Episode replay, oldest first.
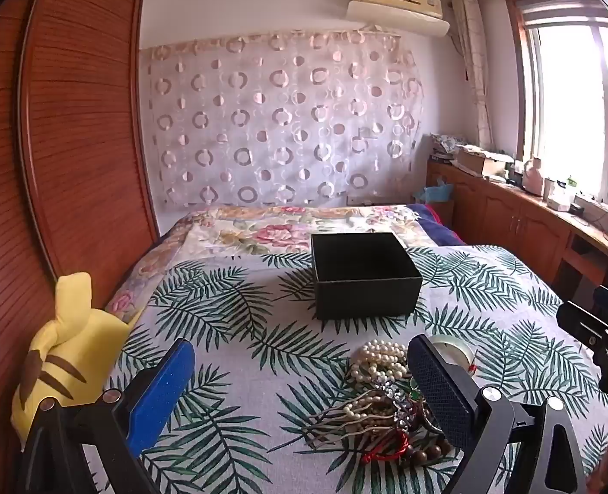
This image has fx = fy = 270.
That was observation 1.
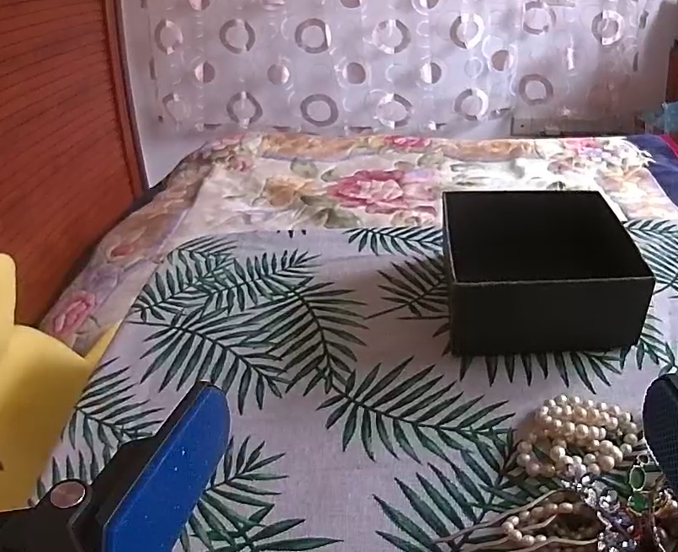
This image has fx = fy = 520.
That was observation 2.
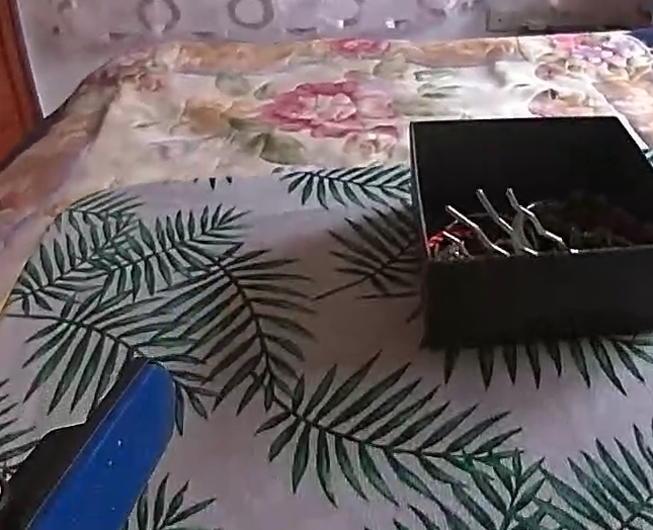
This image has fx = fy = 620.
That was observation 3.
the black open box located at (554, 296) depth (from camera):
26.3 centimeters
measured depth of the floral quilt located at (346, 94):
123.1 centimeters
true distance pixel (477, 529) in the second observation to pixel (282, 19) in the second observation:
209.7 centimeters
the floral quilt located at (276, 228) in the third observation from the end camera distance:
132.6 centimeters
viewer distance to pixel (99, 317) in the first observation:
45.3 centimeters
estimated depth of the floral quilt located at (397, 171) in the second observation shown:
133.9 centimeters
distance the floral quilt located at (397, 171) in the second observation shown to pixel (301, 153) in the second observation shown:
28.7 centimeters
